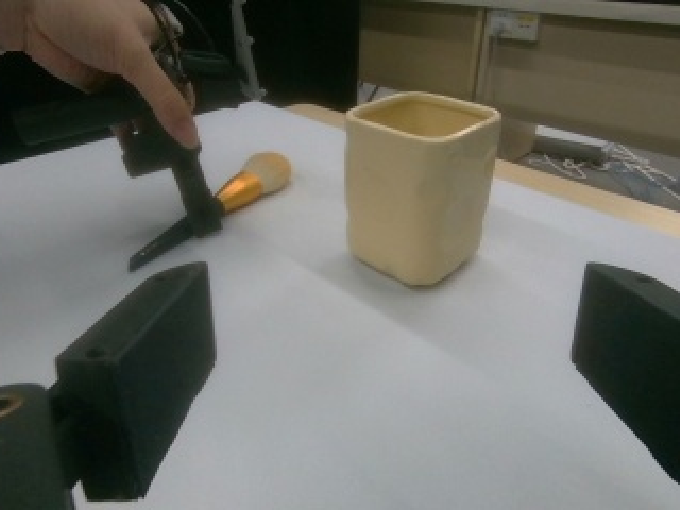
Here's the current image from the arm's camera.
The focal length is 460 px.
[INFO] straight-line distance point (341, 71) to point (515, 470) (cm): 140.9
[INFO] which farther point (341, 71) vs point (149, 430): point (341, 71)
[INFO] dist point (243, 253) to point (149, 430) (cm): 29.8
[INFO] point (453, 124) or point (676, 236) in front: point (453, 124)
